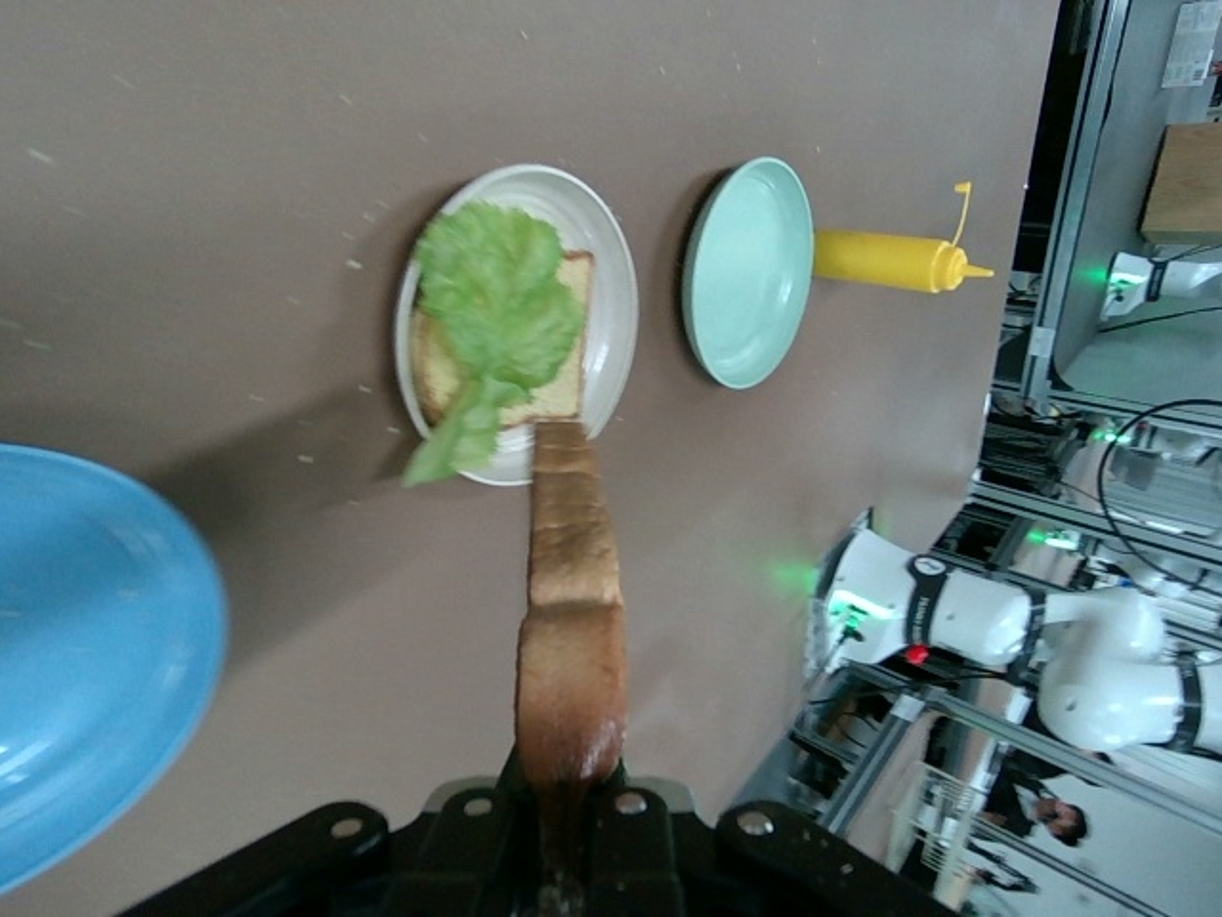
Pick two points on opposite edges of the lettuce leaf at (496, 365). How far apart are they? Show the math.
Real span ≈ 14.6 cm
Edge pixels: (491, 454), (505, 208)
Span in pixels = √((505 - 491)² + (454 - 208)²) = 246 px
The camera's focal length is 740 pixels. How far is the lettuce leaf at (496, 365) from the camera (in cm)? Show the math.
Depth = focal length · real span / span in pixels = 740 · 14.6 / 246 = 43.9 cm
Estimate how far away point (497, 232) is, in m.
0.42
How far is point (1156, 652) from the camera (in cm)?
89.6
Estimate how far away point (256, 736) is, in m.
0.42
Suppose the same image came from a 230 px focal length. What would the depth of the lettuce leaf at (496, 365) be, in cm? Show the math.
Depth = focal length · real span / span in pixels = 230 · 14.6 / 246 = 13.7 cm
